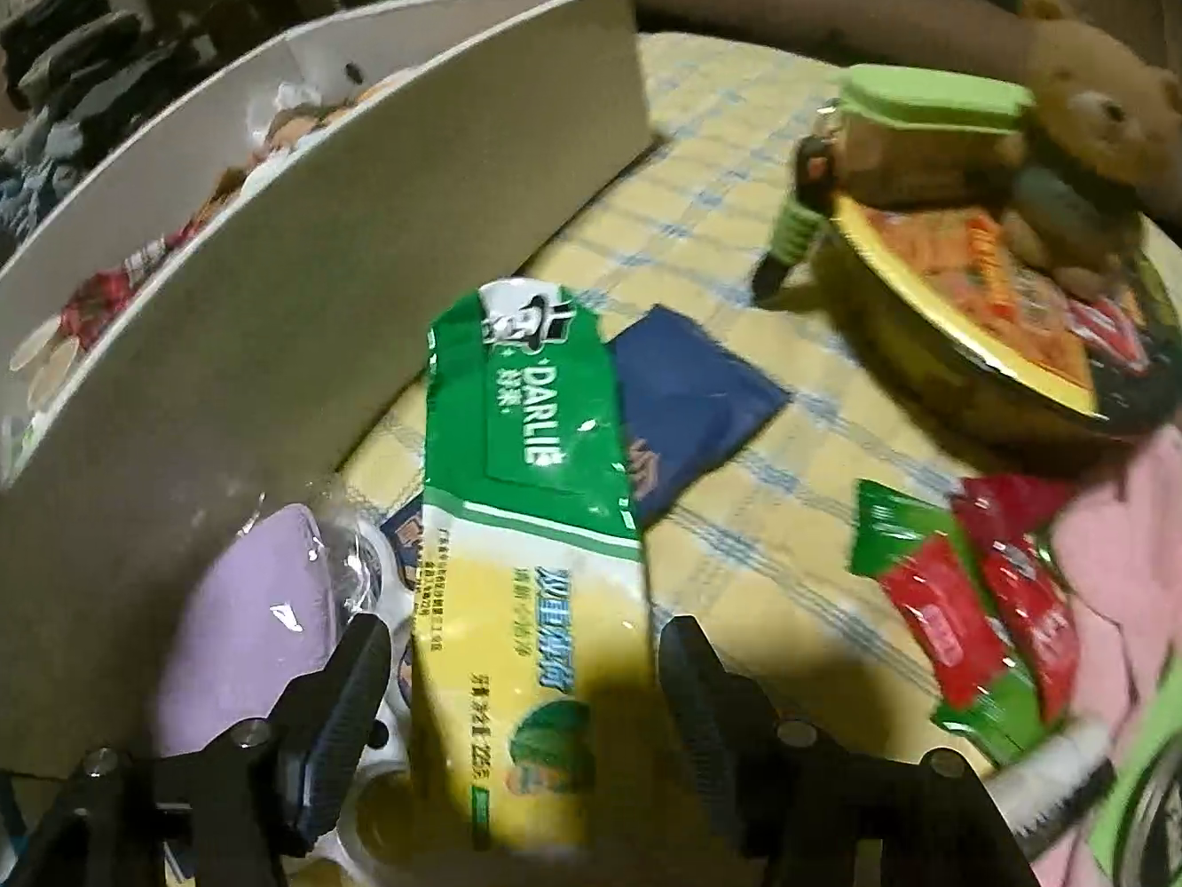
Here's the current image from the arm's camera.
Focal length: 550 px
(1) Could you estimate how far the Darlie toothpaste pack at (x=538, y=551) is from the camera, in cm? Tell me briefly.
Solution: The distance between the lens and the Darlie toothpaste pack at (x=538, y=551) is 13 centimetres.
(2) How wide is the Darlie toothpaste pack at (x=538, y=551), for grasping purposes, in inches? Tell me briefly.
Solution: The Darlie toothpaste pack at (x=538, y=551) has a width of 2 inches.
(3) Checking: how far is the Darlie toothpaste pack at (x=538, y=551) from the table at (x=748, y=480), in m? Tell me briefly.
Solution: Straight-line distance, the Darlie toothpaste pack at (x=538, y=551) to the table at (x=748, y=480): 0.06 metres.
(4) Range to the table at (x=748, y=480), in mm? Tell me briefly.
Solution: The distance from the camera to the table at (x=748, y=480) is 141 millimetres.
